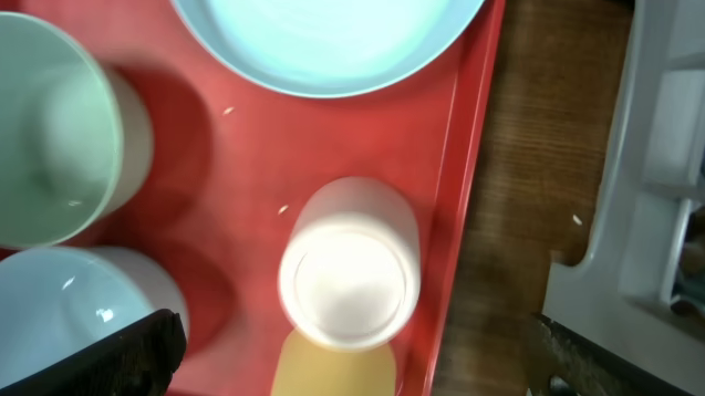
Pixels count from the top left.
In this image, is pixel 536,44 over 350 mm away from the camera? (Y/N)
N

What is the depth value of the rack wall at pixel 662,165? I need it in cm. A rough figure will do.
approx. 15 cm

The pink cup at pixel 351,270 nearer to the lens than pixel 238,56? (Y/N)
Y

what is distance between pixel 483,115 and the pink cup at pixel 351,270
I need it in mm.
approx. 117 mm

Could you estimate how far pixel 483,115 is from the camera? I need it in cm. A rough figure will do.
approx. 20 cm

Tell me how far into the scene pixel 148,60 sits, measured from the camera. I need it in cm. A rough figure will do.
approx. 22 cm

